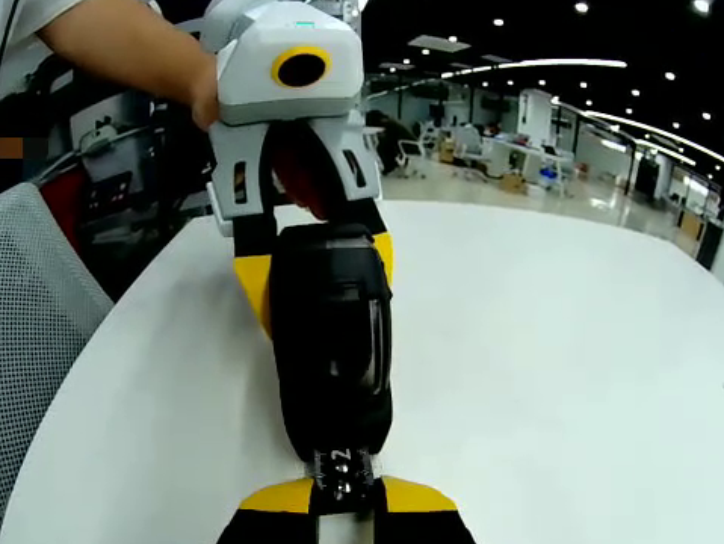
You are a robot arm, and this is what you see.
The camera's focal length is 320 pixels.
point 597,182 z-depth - 168.1 in.
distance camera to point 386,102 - 205.4 in.
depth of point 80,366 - 6.8 in.
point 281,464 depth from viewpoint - 5.1 in.
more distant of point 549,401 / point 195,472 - Point 549,401.
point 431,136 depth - 197.1 in.
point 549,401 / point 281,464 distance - 6.4 in.
